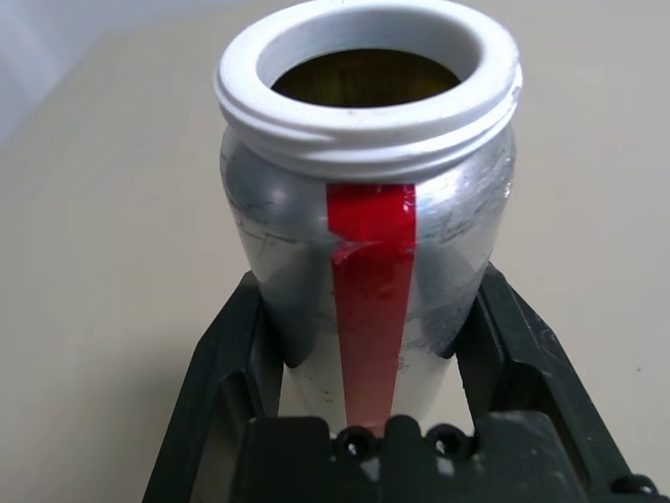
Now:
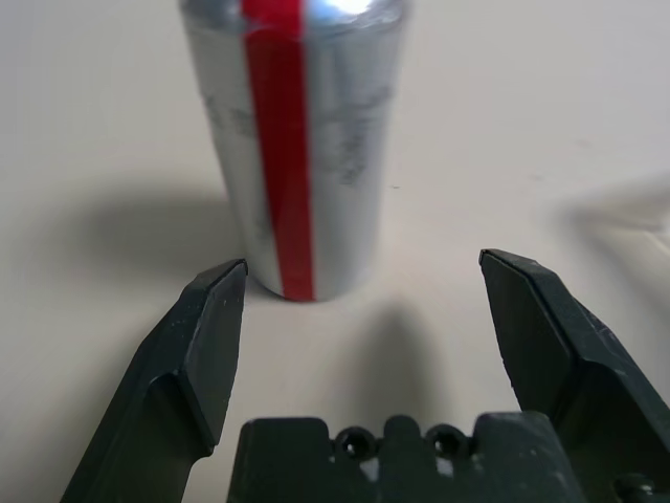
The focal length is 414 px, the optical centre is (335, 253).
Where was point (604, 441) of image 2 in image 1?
on the gripper
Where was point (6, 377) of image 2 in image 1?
out of view
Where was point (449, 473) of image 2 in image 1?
on the gripper
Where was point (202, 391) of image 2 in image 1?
on the gripper
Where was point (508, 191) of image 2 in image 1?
out of view
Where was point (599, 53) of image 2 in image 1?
out of view
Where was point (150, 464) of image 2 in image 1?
on the gripper
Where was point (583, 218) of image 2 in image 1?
out of view
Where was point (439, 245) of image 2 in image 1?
out of view
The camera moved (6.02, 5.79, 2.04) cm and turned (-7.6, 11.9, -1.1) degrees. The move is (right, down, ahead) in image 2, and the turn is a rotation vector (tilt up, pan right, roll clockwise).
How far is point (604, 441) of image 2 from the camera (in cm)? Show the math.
Match in image 1: it moves with the camera, so can't triangulate
Estimated depth ≈ 7.2 cm
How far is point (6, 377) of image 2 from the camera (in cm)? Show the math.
Match in image 1: out of view, so can't triangulate
Estimated depth ≈ 13.1 cm
